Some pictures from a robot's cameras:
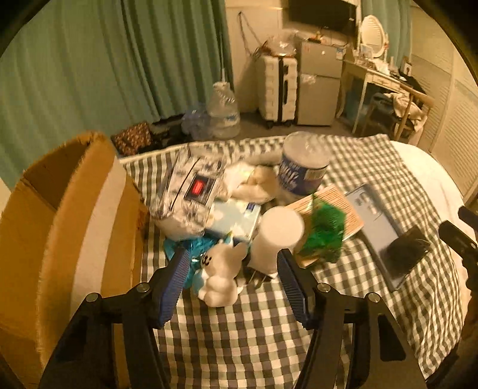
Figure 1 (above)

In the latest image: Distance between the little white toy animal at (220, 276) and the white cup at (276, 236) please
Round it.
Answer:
3 in
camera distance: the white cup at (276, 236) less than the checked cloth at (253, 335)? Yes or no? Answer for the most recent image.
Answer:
yes
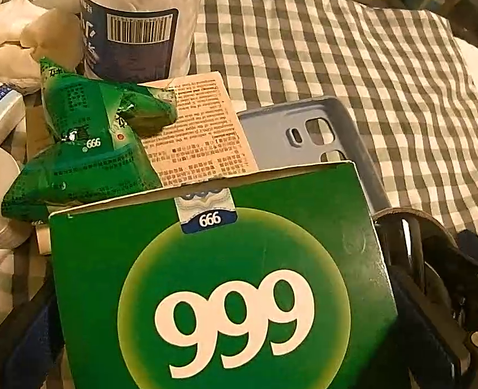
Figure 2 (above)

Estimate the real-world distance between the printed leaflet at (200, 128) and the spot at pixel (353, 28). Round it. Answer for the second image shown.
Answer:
7 in
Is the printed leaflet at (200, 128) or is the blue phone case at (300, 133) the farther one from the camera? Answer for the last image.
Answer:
the blue phone case
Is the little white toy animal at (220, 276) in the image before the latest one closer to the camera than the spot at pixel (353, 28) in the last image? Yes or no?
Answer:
yes
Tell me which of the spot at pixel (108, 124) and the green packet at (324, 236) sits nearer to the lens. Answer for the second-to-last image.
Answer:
the green packet at (324, 236)
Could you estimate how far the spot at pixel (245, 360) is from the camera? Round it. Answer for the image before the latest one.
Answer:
5 in
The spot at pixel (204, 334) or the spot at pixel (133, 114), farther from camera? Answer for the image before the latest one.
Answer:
the spot at pixel (133, 114)
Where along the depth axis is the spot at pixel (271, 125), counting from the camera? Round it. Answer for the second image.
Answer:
8 in
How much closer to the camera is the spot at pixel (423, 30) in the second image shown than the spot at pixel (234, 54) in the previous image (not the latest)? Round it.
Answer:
39 in
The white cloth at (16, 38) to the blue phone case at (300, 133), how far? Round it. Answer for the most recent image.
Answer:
7 in
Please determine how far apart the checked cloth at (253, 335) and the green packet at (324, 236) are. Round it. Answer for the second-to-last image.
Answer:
5 in
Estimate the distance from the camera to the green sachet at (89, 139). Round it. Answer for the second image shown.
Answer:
4 in
